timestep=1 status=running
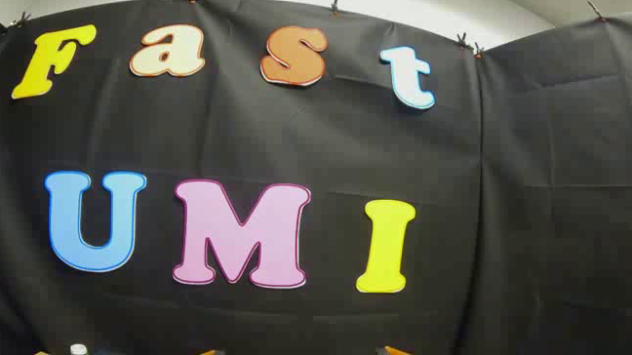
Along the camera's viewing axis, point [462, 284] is 87.0 cm out.
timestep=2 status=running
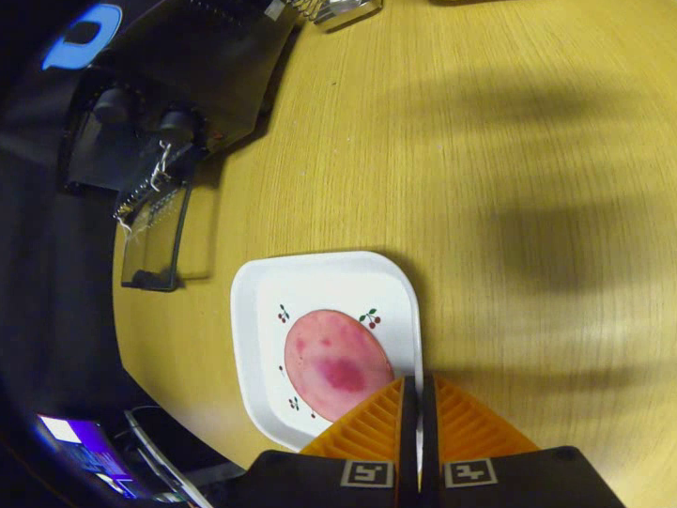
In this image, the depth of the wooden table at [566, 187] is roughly 11.2 cm.
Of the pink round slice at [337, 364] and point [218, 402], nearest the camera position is the pink round slice at [337, 364].
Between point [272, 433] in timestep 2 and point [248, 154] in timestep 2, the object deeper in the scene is point [248, 154] in timestep 2.
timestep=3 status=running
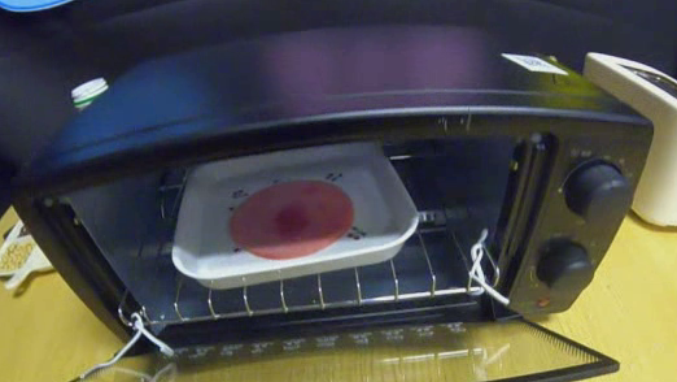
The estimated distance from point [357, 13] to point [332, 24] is 4.5 cm.
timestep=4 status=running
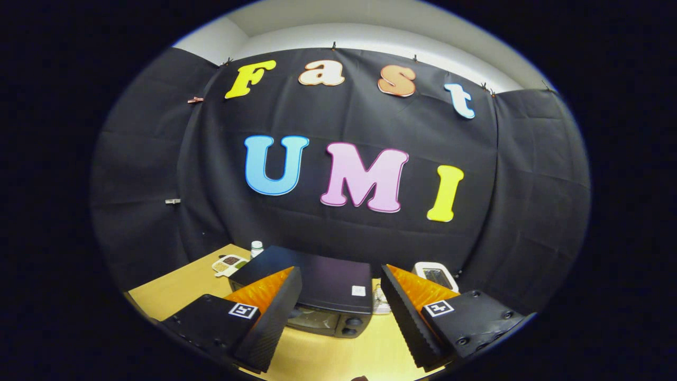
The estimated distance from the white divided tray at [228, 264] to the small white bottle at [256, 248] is 22.9 cm.
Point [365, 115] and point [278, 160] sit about 47.2 cm from each other.
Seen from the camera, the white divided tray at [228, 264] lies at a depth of 56.1 cm.
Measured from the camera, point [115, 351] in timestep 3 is 24.1 cm away.
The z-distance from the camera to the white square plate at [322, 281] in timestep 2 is 19.2 cm.
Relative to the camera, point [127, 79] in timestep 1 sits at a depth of 75.4 cm.
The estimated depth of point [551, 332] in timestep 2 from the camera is 10.9 cm.
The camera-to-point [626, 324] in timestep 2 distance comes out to 8.5 cm.
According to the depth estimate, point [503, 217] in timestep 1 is 85.7 cm from the camera.
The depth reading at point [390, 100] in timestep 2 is 19.1 cm.
